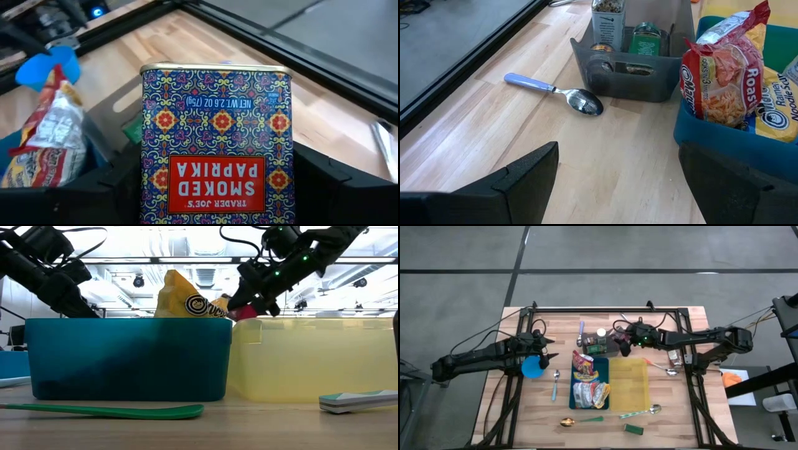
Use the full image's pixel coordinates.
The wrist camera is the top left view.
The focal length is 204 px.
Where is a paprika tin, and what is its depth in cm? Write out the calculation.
Location: (216, 146)
Opposite edges: (141, 143), (292, 143)
Span in pixels = 292 - 141 = 151 px
True span ~ 5.9 cm
Distance from the camera = focal length * true span / span in pixels = 204 * 5.9 / 151 = 8.0 cm
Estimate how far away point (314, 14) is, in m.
1.913
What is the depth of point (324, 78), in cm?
30.5
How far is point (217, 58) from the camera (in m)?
0.396
